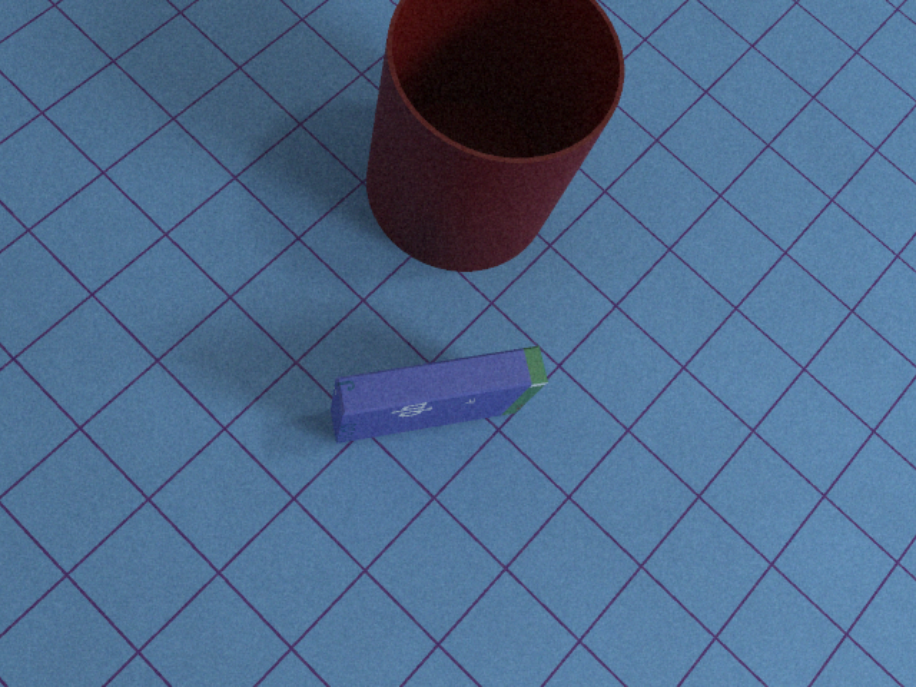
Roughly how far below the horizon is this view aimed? 70 deg.
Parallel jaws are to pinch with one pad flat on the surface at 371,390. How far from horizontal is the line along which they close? 90 deg.
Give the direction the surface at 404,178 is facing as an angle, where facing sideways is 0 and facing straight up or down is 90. 0 deg.
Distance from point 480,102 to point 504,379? 122 millimeters.
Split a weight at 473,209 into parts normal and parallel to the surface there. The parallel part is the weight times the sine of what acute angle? 90 deg.
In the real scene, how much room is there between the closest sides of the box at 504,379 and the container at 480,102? 41 millimeters.
